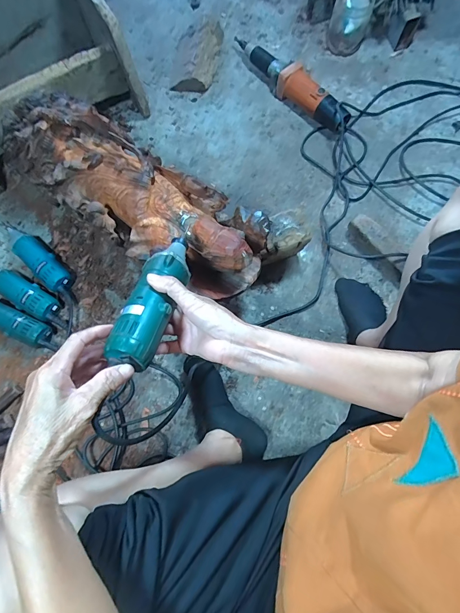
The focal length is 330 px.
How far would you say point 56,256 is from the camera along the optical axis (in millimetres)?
746

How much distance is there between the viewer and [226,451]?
0.539 meters

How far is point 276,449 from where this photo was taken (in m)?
0.632

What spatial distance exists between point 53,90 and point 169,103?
285 millimetres

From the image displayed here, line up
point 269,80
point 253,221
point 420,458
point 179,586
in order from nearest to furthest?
point 420,458 → point 179,586 → point 253,221 → point 269,80

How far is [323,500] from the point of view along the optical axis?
314mm

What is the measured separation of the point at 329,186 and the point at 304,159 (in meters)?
0.100

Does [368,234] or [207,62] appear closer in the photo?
[368,234]

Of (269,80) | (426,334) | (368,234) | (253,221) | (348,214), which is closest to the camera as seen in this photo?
(426,334)

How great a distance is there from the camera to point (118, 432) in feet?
2.055

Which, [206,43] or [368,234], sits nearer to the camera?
[368,234]

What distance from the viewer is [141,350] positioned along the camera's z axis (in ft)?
1.117

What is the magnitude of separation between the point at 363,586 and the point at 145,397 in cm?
50.5

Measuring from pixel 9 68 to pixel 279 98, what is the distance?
69.8 cm

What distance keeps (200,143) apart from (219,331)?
2.114ft

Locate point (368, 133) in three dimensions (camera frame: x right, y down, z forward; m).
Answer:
(0.350, -0.437, 0.839)

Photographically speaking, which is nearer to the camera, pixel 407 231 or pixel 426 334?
pixel 426 334

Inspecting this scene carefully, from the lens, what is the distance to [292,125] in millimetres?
847

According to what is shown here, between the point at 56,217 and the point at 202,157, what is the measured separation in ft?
1.251

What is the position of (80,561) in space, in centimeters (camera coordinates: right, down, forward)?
(-12.3, 21.0, 27.3)

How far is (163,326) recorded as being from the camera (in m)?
0.372

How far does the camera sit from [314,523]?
0.295m

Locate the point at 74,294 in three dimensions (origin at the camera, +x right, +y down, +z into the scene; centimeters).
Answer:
(-34.1, -2.5, 72.8)
